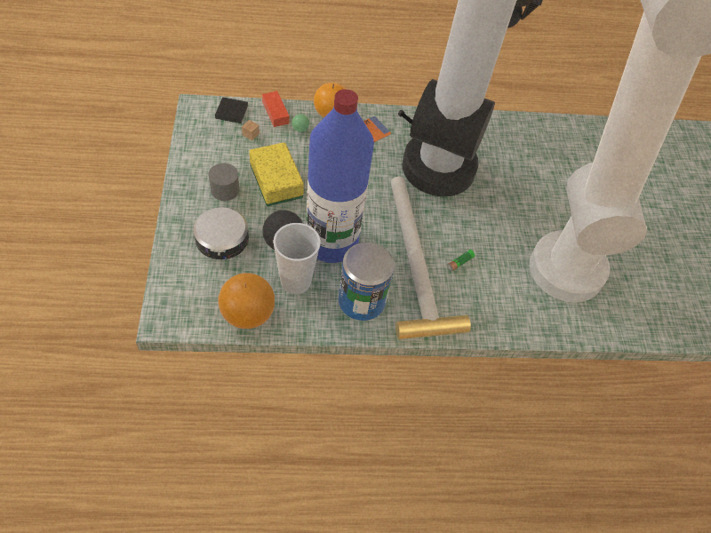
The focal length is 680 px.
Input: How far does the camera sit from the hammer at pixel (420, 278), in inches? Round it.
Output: Roughly 42 inches.
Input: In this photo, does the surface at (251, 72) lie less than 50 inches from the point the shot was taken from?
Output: No.
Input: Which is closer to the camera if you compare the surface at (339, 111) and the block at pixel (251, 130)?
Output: The surface at (339, 111).
